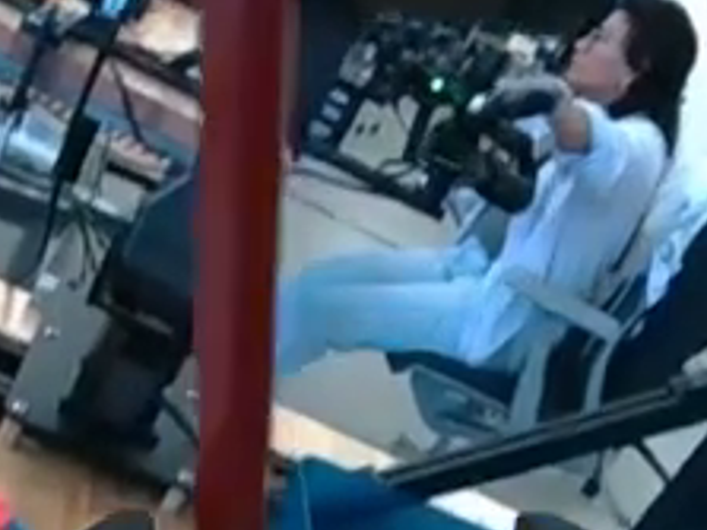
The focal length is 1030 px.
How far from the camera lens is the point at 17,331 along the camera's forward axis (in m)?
0.698

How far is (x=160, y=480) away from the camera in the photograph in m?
0.604

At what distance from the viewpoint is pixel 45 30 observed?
1.569m

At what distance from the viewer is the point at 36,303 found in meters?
0.730

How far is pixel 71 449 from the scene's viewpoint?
0.596 metres

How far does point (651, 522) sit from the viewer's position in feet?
2.169

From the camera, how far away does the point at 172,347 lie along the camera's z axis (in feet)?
1.990

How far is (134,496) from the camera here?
0.599m
